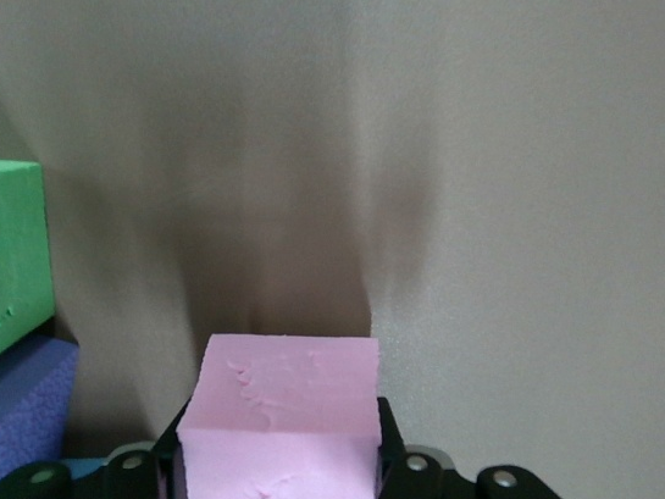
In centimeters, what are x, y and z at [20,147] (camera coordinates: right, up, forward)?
(-11.1, 3.7, 16.5)

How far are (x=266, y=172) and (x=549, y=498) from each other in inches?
4.98

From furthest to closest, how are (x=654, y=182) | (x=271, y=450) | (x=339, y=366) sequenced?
1. (x=654, y=182)
2. (x=339, y=366)
3. (x=271, y=450)

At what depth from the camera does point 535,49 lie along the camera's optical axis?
160 millimetres

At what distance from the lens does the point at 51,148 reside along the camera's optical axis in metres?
0.165

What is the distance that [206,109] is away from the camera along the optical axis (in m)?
0.162

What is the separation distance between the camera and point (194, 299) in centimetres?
18.1

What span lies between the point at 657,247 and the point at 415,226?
0.301 ft

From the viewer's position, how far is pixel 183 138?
165mm

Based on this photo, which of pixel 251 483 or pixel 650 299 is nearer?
pixel 251 483

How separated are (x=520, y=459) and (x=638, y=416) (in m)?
0.052

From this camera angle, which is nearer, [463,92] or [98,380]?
[463,92]

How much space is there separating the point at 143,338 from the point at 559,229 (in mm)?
165

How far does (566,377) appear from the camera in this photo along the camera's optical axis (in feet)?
0.637

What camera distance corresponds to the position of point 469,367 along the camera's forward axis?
19.2cm

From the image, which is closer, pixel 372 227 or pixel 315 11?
pixel 315 11

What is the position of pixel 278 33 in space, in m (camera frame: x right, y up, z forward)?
(-0.018, 0.071, 0.156)

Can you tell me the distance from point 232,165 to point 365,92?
53 mm

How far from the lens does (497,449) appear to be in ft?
0.666

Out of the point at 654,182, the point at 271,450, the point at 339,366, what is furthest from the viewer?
the point at 654,182

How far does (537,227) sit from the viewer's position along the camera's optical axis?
176 mm

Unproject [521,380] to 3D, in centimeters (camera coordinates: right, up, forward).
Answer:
(7.7, -5.3, 19.4)

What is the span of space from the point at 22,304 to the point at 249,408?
0.313ft
